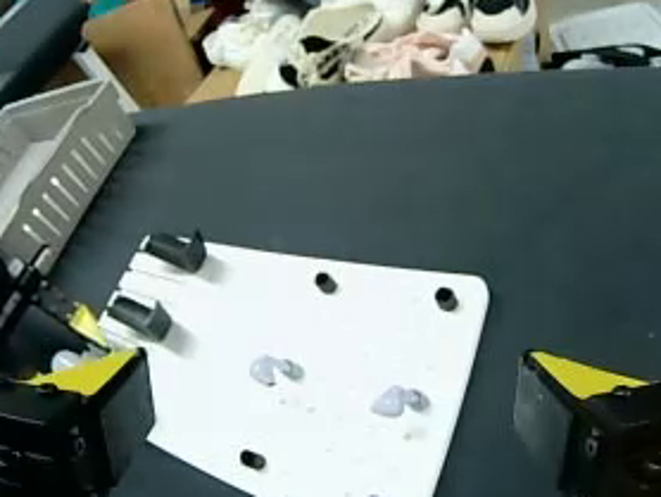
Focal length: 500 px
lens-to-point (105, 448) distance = 8.1 centimeters.
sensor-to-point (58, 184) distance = 48.8 centimeters.
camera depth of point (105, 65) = 158.3 centimeters.
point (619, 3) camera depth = 140.9 centimeters.
